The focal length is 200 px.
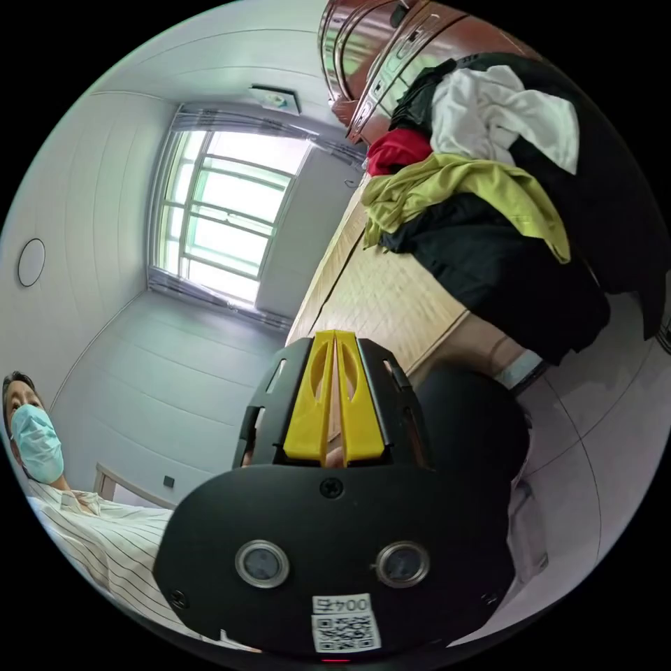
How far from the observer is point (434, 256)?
306 mm

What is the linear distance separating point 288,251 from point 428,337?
2611 mm

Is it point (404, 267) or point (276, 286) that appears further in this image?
point (276, 286)

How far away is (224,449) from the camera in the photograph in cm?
170.2

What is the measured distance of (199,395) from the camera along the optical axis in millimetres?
1951

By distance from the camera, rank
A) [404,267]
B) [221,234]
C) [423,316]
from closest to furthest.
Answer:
[423,316]
[404,267]
[221,234]

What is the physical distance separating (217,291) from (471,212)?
3559 mm

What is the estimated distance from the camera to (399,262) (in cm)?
46.3

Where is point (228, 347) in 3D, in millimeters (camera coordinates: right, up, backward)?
(-1602, -77, -2606)

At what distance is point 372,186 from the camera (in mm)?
343

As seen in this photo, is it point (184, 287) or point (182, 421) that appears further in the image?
point (184, 287)

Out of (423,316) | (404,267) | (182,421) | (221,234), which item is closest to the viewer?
(423,316)

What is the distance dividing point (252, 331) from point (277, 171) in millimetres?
2351

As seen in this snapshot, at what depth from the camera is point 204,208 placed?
1988 mm

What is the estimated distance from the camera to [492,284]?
0.200 meters

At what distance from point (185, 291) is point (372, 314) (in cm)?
348.3

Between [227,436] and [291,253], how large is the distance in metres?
2.411

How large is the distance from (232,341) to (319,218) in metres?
2.124

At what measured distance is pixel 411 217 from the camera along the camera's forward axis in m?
0.314

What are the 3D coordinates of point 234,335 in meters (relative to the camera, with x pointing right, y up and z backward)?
(-1.614, 0.113, -2.794)

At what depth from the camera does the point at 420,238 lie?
1.070 feet

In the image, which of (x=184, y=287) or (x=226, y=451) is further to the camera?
(x=184, y=287)

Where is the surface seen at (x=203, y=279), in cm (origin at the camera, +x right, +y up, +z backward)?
(-229.4, 106.8, -275.9)
